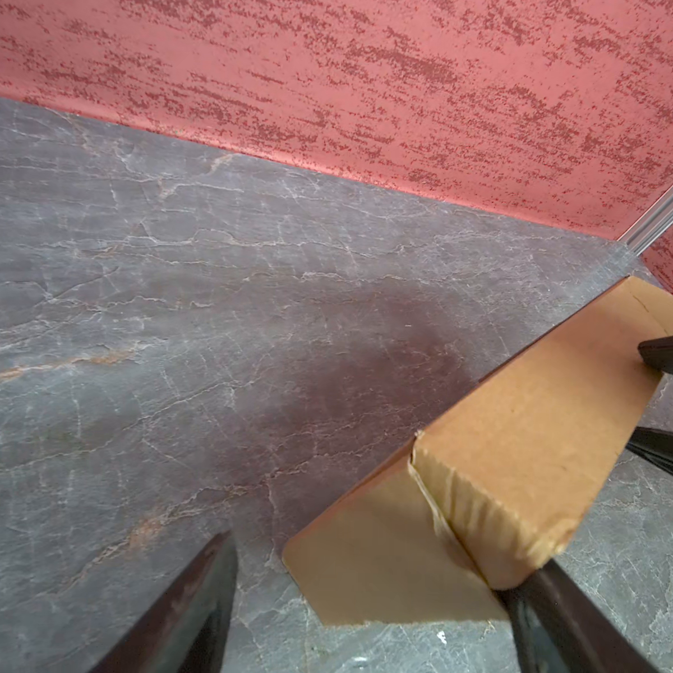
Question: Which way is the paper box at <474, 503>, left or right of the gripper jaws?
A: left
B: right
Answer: B: right

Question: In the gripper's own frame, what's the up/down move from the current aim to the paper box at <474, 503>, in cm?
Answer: 1.5 cm up

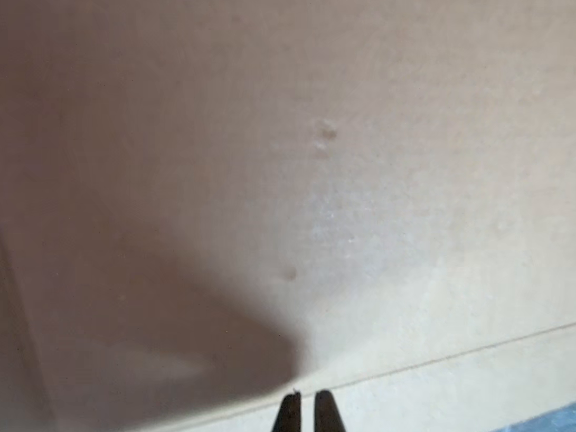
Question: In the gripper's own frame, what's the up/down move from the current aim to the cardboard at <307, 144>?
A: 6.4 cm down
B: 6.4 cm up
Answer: B: 6.4 cm up

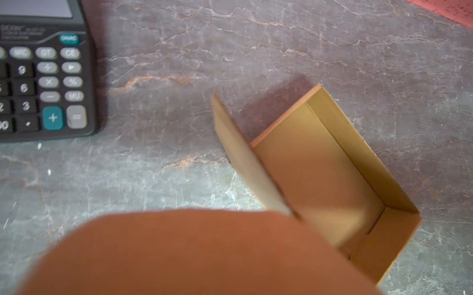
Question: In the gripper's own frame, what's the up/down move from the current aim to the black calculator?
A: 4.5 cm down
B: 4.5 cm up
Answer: B: 4.5 cm up

